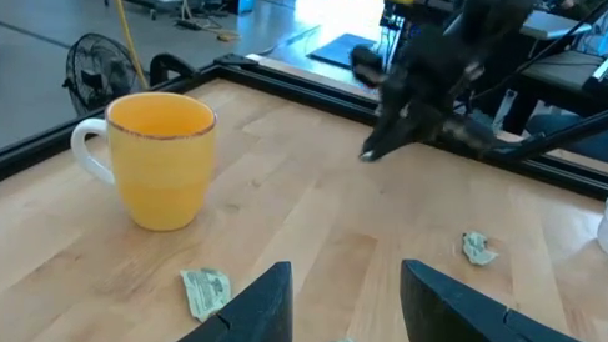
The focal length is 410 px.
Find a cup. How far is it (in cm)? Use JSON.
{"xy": [166, 194], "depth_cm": 33.3}
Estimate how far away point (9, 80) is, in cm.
250.4
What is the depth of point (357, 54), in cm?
45.3
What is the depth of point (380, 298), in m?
0.350
